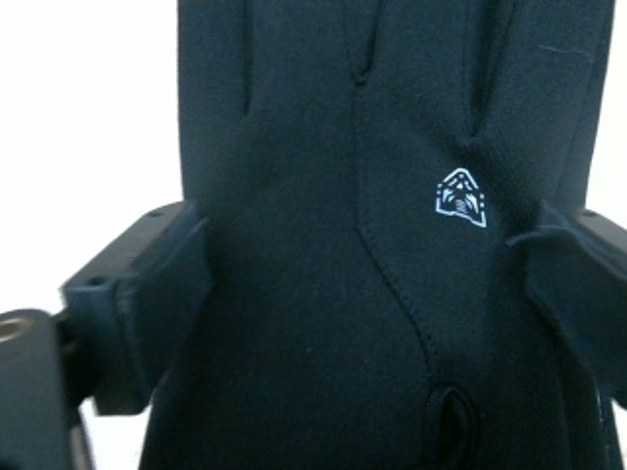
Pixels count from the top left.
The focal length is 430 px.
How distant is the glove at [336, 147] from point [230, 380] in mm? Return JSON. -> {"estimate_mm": 66}
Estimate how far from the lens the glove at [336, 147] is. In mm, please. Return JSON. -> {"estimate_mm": 115}
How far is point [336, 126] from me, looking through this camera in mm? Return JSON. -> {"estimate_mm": 115}
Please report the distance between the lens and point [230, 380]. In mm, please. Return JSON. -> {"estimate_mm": 107}
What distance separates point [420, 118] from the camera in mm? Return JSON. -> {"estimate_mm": 114}
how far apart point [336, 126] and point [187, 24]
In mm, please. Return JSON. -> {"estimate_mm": 51}
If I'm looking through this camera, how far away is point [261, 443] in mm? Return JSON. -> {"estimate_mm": 104}
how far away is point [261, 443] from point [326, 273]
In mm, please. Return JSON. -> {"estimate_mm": 44}
